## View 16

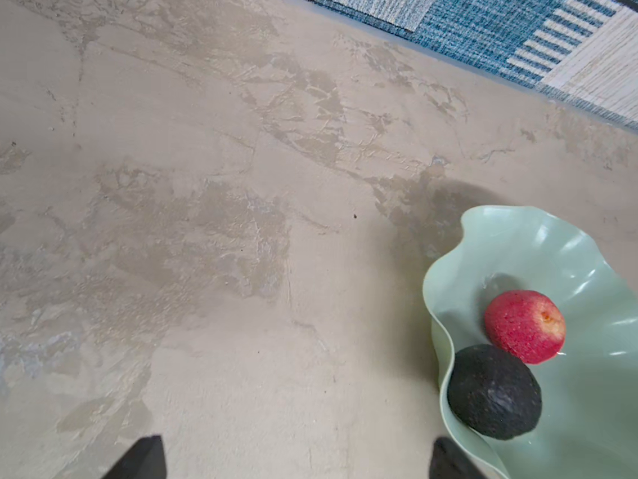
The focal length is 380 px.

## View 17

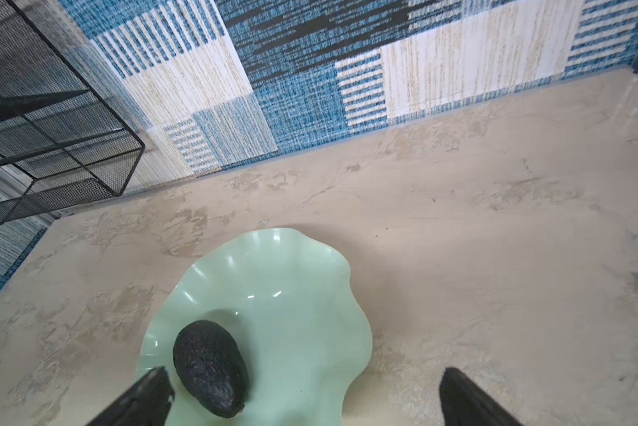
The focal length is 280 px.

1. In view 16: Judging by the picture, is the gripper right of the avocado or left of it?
left
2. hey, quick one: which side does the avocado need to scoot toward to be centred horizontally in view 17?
right
